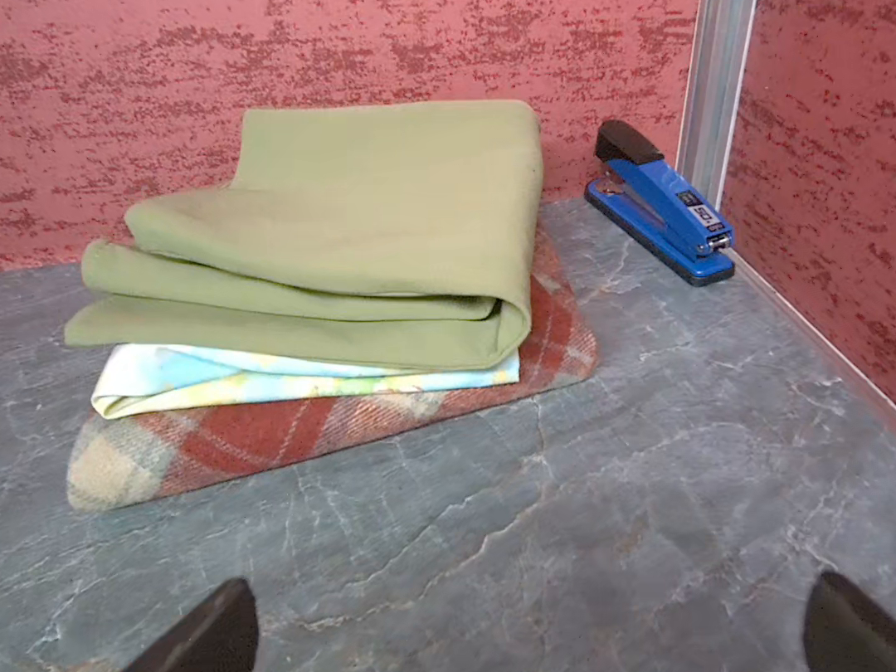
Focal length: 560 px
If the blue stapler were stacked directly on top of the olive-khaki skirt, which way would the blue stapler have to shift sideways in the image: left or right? Left.
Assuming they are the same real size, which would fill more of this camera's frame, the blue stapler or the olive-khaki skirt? The olive-khaki skirt.
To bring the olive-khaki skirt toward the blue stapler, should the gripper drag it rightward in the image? Yes.
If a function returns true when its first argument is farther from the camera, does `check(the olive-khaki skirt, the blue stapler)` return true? No.
